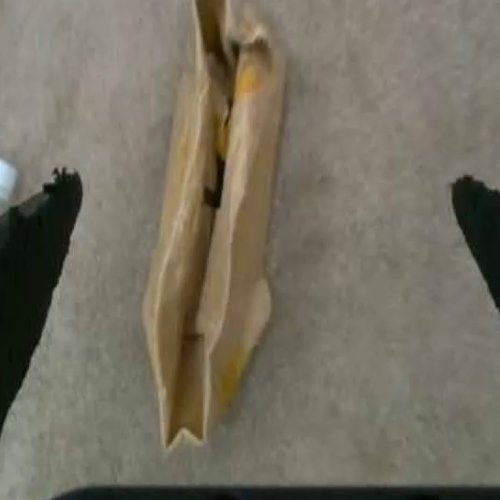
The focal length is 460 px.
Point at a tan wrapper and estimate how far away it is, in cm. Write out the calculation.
Location: (213, 227)
Edges: (162, 204), (271, 221)
Span in the image = sqrt((271 - 162)^2 + (221 - 204)^2) = 110 px
True span ≈ 6.6 cm
Distance = focal length * true span / span in the image = 460 * 6.6 / 110 = 27.6 cm
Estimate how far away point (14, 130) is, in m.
0.333
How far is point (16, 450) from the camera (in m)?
0.288
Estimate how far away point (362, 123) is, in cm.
28.5
